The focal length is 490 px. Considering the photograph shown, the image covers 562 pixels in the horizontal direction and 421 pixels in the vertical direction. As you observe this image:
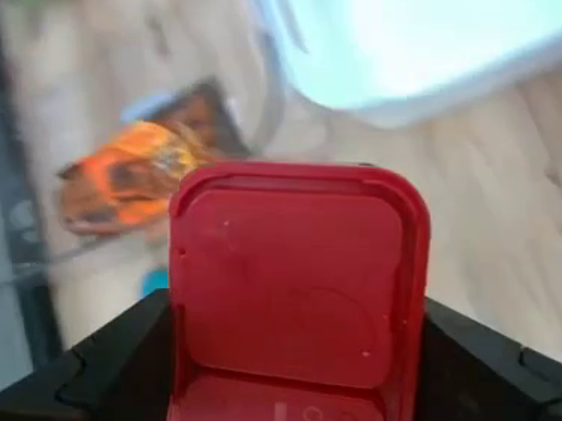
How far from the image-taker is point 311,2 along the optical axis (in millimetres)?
257

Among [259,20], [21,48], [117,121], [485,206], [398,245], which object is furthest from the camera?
[21,48]

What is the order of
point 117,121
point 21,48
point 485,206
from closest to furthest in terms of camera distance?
point 485,206, point 117,121, point 21,48

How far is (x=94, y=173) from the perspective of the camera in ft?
1.001

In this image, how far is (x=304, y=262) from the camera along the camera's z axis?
87 millimetres

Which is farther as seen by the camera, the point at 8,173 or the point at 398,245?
the point at 8,173

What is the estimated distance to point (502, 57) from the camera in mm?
191

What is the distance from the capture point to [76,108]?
350mm

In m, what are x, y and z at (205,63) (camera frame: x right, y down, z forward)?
(-0.049, -0.094, 0.309)

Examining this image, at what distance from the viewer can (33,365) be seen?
1.060 ft

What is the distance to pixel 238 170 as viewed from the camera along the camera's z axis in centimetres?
8.9

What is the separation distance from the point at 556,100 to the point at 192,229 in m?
0.210

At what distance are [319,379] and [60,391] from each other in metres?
0.047

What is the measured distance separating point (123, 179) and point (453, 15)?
0.209 m

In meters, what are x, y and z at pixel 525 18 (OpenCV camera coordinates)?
(0.113, -0.089, 0.236)

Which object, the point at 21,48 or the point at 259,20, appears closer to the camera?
the point at 259,20

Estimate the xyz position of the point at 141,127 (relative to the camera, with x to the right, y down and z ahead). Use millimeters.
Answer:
(-93, -55, 317)

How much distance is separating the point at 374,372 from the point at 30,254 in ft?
1.092

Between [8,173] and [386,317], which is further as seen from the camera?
[8,173]

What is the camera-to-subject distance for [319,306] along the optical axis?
0.087 metres

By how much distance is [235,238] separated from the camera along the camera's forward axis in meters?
0.089

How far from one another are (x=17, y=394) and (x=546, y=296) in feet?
0.755

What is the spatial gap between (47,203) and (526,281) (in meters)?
0.319
